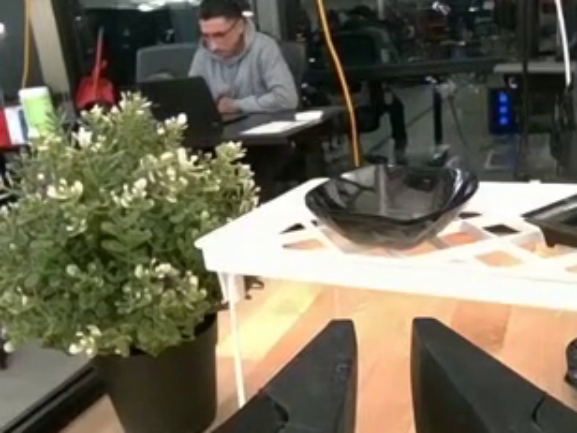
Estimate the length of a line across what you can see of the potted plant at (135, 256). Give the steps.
Real size ≈ 16.1 cm
Edges: (61, 348), (230, 142)
Apparent size = √((230 - 61)² + (348 - 142)²) = 266 px
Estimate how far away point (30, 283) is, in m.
0.308
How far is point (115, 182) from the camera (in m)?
0.318
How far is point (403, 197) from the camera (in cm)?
30.7
